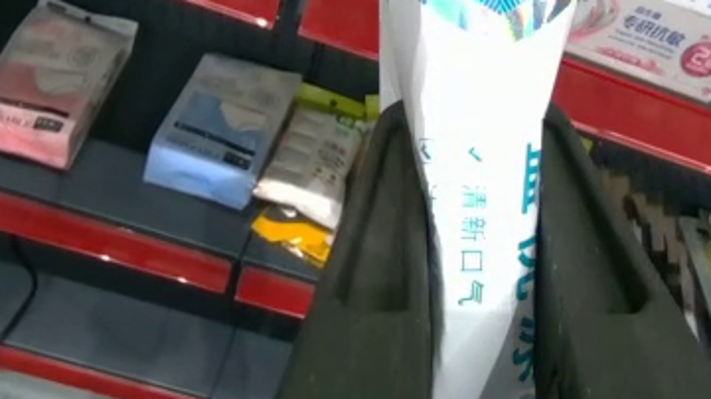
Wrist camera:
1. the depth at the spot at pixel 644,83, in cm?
39.8
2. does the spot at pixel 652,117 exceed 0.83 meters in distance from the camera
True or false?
false
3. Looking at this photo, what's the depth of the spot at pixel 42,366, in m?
1.110
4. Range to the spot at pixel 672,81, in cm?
39.5
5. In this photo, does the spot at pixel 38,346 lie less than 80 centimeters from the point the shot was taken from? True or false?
false
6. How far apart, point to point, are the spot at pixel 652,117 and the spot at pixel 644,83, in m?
0.024
